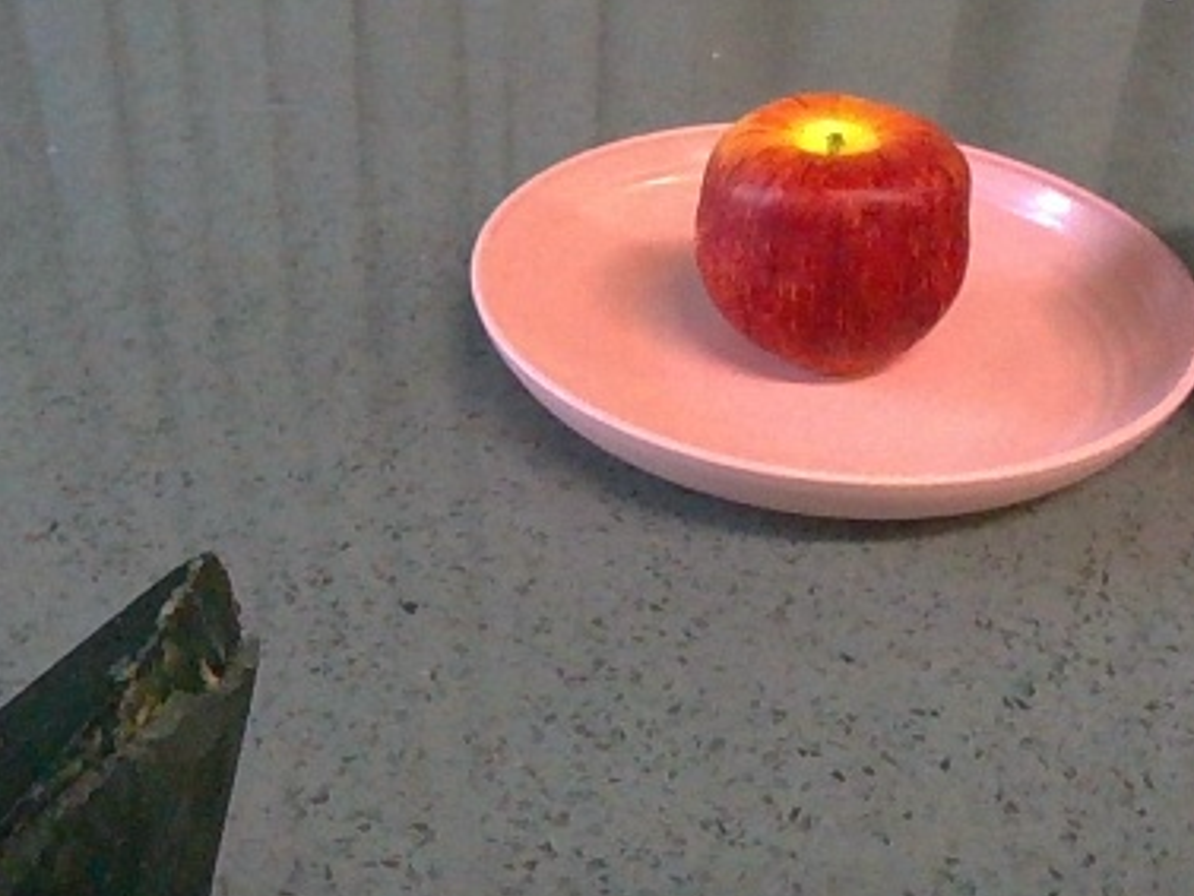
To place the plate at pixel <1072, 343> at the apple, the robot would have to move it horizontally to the left in the image.
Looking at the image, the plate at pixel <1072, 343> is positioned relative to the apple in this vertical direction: down.
